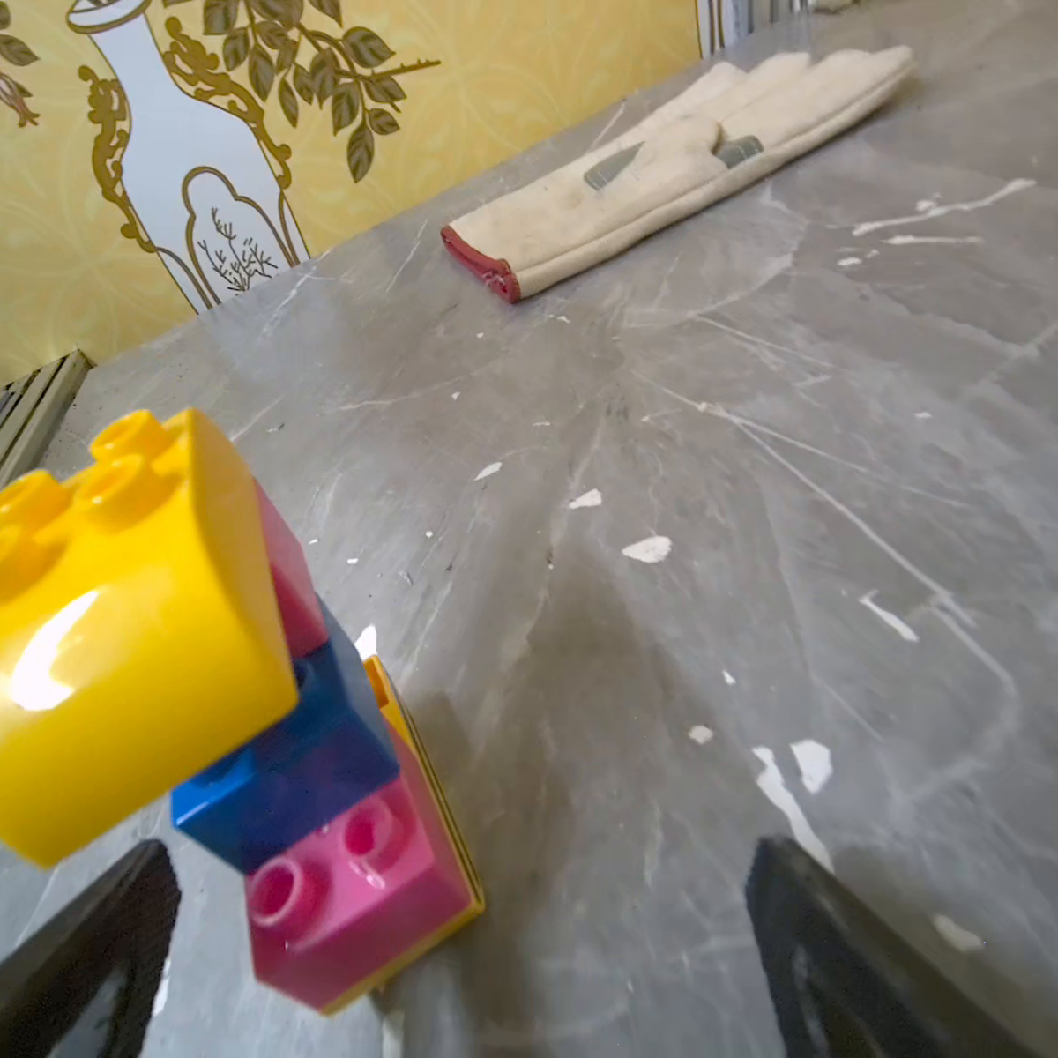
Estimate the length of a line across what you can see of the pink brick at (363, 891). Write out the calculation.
Actual size: about 2.4 cm
Edges: (307, 836), (416, 942)
Apparent size = sqrt((416 - 307)^2 + (942 - 836)^2) = 152 px
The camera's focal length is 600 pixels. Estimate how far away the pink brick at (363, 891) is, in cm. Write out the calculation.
Distance = focal length * actual size / apparent size = 600 * 2.4 / 152 = 9.5 cm
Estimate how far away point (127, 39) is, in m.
0.447
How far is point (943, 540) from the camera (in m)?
0.131
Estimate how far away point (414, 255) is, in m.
0.372
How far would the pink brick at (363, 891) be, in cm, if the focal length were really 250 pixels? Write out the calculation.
Distance = focal length * actual size / apparent size = 250 * 2.4 / 152 = 3.9 cm
